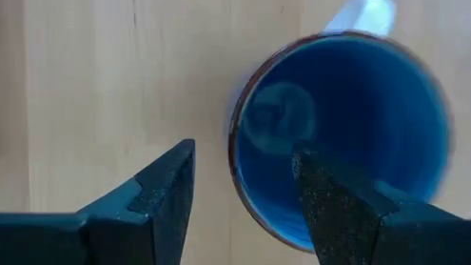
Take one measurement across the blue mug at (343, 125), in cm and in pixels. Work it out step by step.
True size ≈ 8.7 cm
Edges: (236, 186), (432, 77)
Size in pixels = √((432 - 236)² + (186 - 77)²) = 224 px
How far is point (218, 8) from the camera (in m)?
0.211
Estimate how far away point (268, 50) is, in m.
0.214
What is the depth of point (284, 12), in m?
0.214
